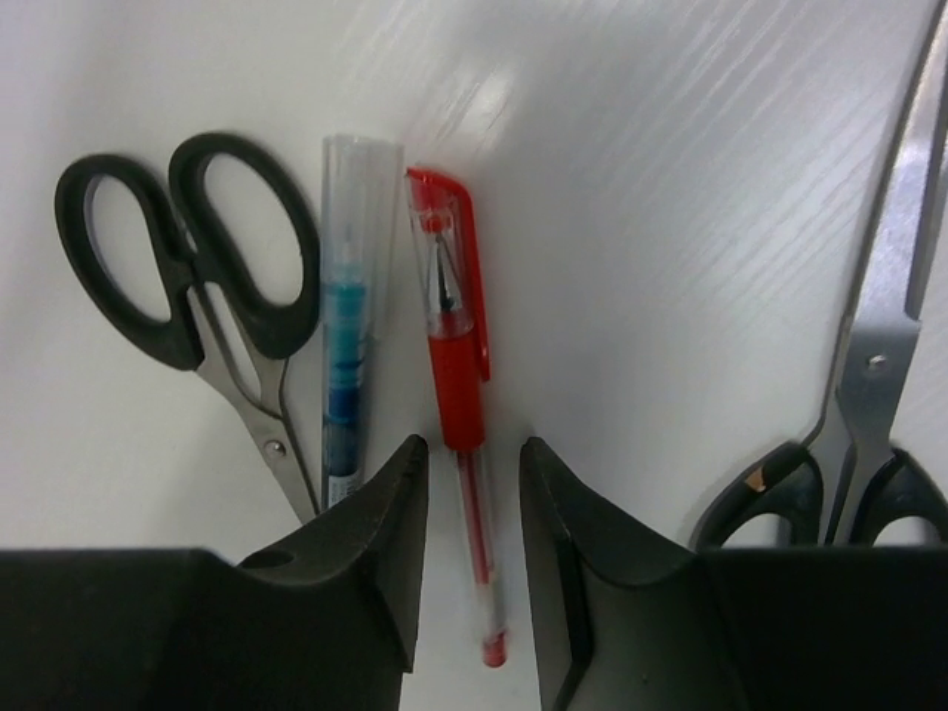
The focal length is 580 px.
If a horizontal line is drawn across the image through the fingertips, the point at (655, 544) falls below it.
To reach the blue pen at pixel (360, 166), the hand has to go left.
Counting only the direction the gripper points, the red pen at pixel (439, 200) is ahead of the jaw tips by 1.9 centimeters.
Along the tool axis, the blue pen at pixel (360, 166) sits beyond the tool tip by 2.6 centimeters.
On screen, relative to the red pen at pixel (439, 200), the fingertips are lower.
